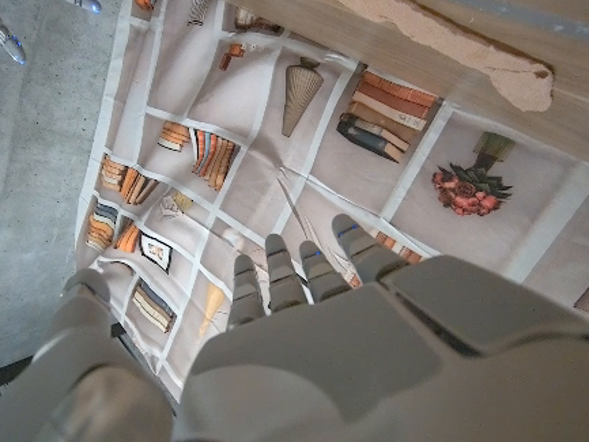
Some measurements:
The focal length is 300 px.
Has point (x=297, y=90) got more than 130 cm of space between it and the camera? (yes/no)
No

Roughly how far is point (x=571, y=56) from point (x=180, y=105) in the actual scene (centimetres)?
Close to 67.7 cm.

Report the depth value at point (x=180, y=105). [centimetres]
Its depth is about 71.8 cm.

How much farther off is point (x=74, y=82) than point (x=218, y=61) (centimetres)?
Roughly 12.7 cm.

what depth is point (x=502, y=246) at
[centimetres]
Estimated at 49.4 cm.

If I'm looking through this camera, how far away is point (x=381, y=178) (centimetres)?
55.0 cm or so.

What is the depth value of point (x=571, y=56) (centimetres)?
27.8 cm or so.

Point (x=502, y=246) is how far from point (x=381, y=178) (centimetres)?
About 18.7 cm apart.

